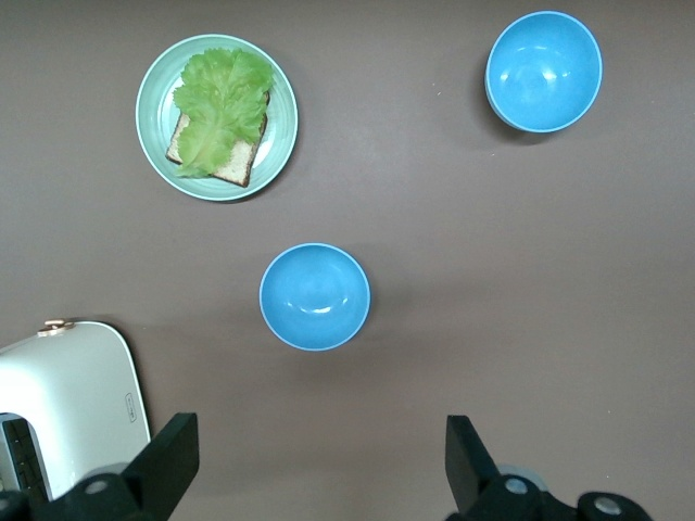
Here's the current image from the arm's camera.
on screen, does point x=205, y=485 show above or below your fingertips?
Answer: below
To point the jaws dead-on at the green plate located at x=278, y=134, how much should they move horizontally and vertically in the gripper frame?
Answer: 8.2 centimetres left; 19.6 centimetres up
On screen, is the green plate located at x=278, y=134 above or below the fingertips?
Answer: above
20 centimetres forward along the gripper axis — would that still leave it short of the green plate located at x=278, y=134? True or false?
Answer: true
